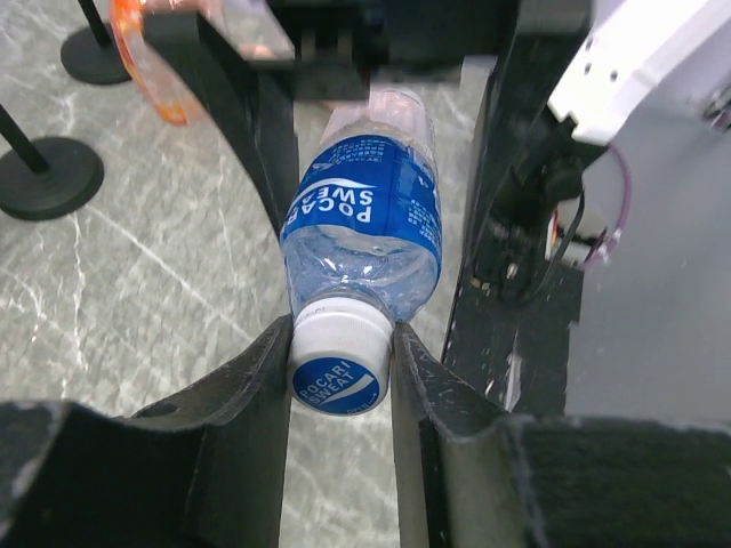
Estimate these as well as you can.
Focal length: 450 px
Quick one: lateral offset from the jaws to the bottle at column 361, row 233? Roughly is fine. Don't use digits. Five millimetres to the right
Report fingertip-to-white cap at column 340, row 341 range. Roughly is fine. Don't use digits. Twenty-nine millimetres
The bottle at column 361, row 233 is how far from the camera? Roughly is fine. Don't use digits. One hundred forty-seven millimetres
